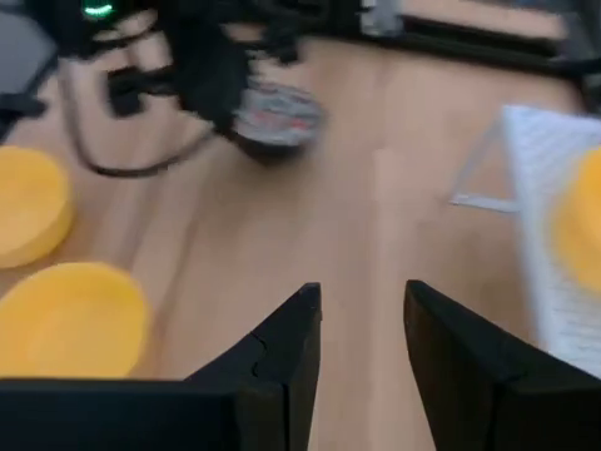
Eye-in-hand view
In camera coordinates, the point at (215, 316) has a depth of fifteen inches.
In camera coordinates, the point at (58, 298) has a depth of fourteen inches.
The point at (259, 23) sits twenty-four inches from the camera.
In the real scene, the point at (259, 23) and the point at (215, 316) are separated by eighteen inches, point to point.
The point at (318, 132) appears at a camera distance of twenty inches.
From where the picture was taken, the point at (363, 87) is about twenty-two inches away.
